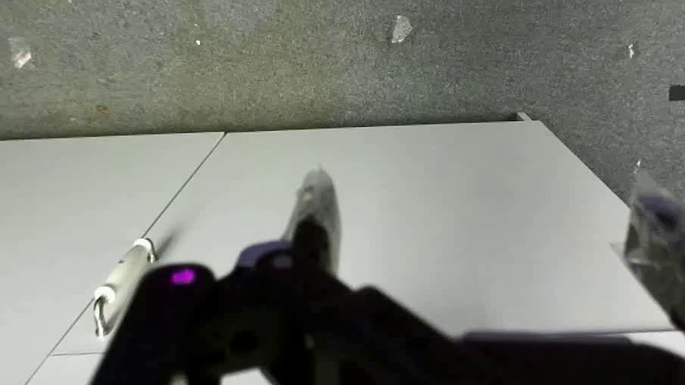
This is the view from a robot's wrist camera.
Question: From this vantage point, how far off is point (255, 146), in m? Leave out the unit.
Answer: 0.922

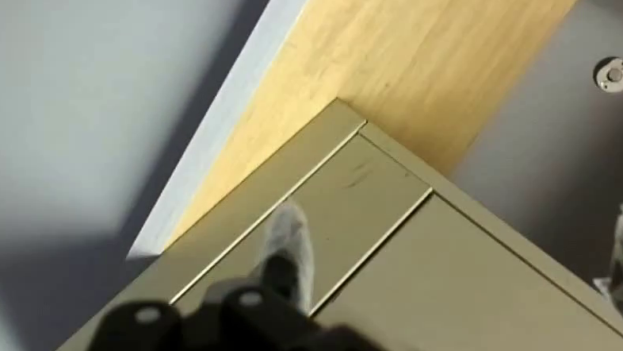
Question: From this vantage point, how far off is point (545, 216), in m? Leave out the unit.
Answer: 1.373

